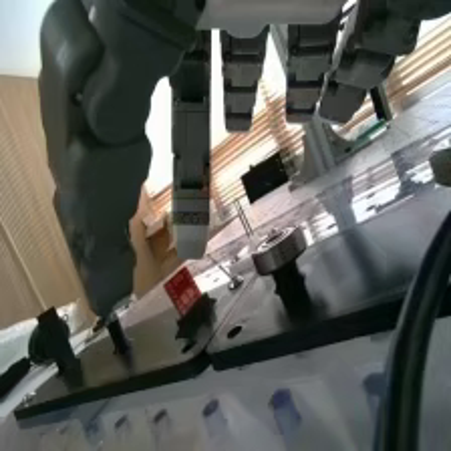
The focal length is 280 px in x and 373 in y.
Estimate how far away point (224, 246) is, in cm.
37.5
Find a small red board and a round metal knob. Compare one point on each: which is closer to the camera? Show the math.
Small red board: pixel (184, 292), depth ≈ 15.3 cm
Round metal knob: pixel (280, 250), depth ≈ 11.2 cm
Depths: 11.2 < 15.3
Closer: round metal knob
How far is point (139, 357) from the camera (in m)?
0.150
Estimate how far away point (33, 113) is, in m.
2.712
